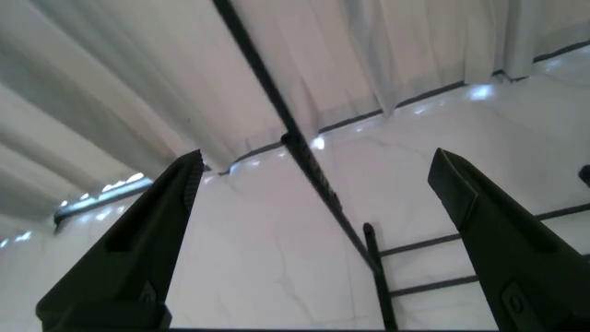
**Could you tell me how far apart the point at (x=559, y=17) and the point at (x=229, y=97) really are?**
approx. 1.38 meters

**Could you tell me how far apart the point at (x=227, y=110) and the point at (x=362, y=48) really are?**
approx. 0.68 meters

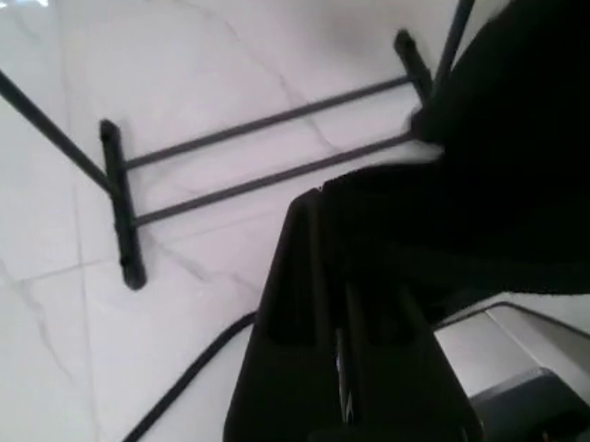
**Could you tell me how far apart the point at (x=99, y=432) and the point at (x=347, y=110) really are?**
approx. 0.82 meters

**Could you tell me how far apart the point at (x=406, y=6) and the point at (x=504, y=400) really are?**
approx. 0.94 meters

